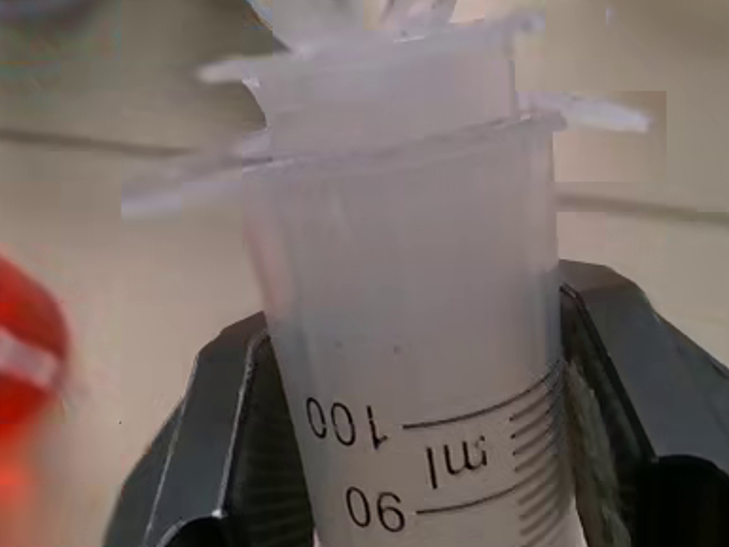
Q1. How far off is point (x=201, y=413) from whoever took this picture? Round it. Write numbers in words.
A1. Seven centimetres.

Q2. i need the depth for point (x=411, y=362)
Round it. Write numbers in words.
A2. Seven centimetres.

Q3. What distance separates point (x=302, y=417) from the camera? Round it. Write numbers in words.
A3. Eight centimetres.

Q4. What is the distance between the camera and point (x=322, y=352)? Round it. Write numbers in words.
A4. Seven centimetres.

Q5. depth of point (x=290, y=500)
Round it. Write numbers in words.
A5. Eight centimetres.

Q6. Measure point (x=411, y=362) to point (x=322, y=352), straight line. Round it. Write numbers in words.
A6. One centimetre.

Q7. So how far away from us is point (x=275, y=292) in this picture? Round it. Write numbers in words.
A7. Eight centimetres.

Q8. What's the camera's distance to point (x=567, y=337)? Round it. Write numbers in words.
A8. Eight centimetres.

